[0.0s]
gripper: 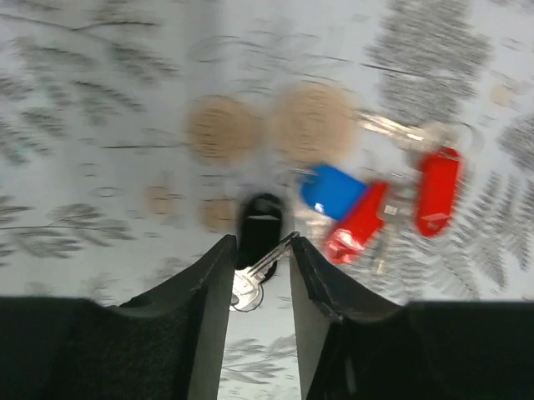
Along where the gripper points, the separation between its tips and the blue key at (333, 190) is 21 millimetres.
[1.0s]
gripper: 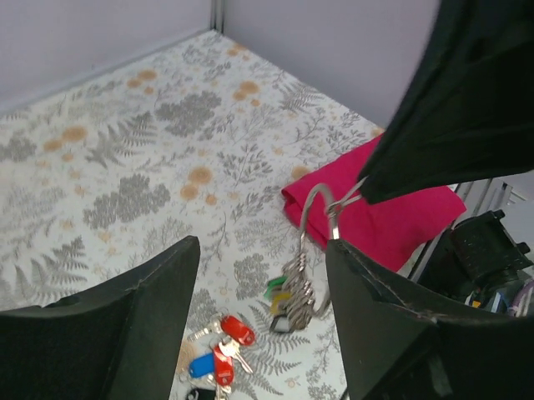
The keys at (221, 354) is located 301 millimetres from the end effector's fingertips.
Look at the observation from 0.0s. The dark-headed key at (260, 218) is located 12 millimetres from the end effector's fingertips.
